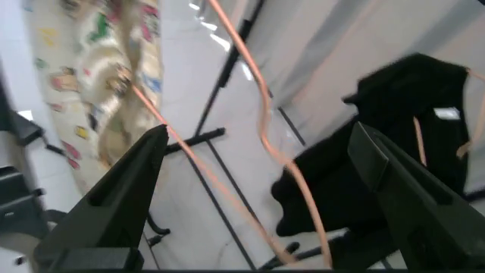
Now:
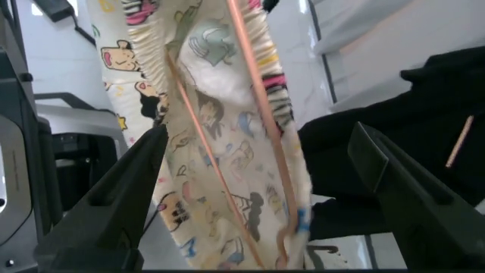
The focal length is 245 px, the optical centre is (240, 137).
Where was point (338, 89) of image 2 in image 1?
[302, 133]
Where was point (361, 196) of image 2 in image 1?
[364, 215]
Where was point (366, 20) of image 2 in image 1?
[304, 72]
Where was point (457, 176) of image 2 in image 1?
[429, 166]
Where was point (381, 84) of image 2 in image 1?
[337, 118]
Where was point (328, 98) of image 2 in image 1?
[297, 142]
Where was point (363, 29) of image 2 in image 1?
[304, 79]
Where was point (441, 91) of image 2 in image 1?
[386, 106]
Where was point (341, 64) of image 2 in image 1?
[298, 112]
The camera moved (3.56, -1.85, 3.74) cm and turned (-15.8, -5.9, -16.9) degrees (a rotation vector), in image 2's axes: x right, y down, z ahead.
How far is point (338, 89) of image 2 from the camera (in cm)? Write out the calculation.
Same point in image 1: (302, 133)
Lens distortion: small
Corrected for the turn = (302, 133) rotated by (15.8, 5.9, 16.9) degrees = (341, 87)
Parallax in x = 341 − 338 = 3 px, too small to triangulate
Depth ≈ 149.1 cm
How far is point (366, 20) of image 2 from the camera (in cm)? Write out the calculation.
Same point in image 1: (304, 72)
Lens distortion: small
Corrected for the turn = (304, 72) rotated by (15.8, 5.9, 16.9) degrees = (370, 19)
Parallax in x = 370 − 366 = 4 px, too small to triangulate
Depth ≈ 126.4 cm
